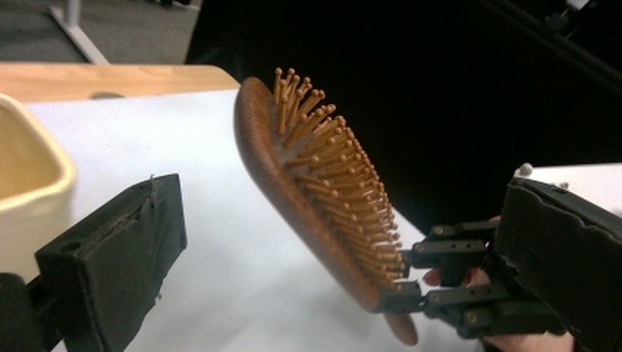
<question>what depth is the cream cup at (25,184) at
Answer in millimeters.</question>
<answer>~183 mm.</answer>
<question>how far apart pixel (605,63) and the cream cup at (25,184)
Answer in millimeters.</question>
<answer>~1158 mm.</answer>
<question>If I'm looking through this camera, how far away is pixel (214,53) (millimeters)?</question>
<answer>~1388 mm.</answer>
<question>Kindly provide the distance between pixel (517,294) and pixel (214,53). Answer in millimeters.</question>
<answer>~1451 mm.</answer>
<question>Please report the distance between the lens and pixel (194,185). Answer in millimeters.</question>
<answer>~337 mm.</answer>
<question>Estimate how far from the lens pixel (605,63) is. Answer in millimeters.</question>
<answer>~816 mm.</answer>
